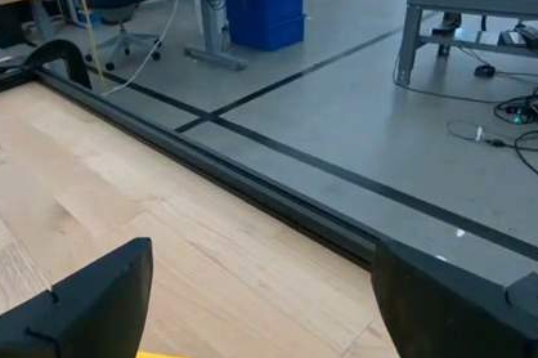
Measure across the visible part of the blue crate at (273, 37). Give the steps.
Physical span ≈ 59.0 cm
Edges: (231, 38), (303, 31)
Span in pixels = √((303 − 231)² + (38 − 31)²) = 72 px
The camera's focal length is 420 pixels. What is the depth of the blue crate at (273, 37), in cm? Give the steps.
Distance = focal length × physical span / span in pixels = 420 × 59.0 / 72 = 344.2 cm
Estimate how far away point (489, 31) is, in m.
2.630
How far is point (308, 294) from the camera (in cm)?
26.8
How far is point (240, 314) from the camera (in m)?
0.260
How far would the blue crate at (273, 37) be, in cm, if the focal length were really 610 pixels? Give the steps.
Distance = focal length × physical span / span in pixels = 610 × 59.0 / 72 = 499.9 cm
